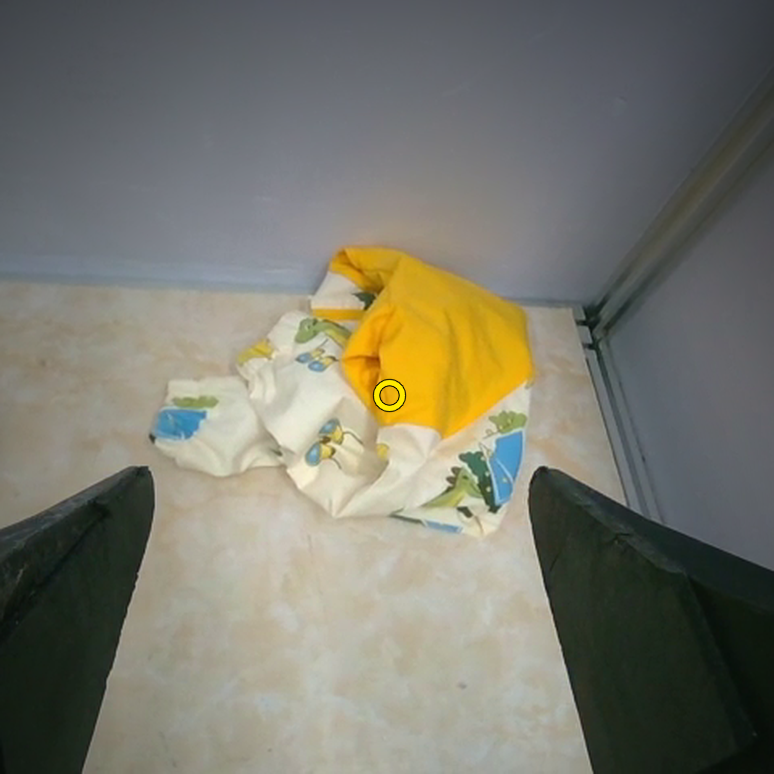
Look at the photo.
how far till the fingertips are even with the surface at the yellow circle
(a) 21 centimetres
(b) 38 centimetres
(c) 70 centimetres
a
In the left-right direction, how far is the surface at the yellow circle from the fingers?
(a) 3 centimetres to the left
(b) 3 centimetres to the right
b
